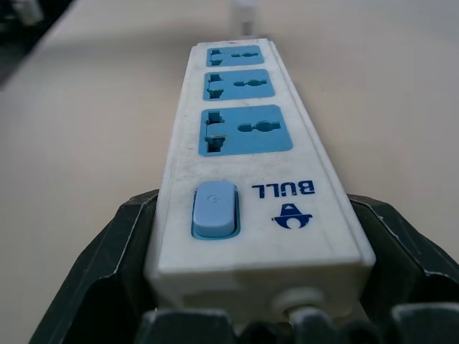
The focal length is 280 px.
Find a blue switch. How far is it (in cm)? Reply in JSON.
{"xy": [216, 211], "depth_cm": 7.1}
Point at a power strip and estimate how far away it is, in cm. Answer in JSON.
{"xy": [259, 238], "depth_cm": 6.9}
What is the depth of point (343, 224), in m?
0.070
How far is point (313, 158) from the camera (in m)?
0.090
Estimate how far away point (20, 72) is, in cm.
27.6
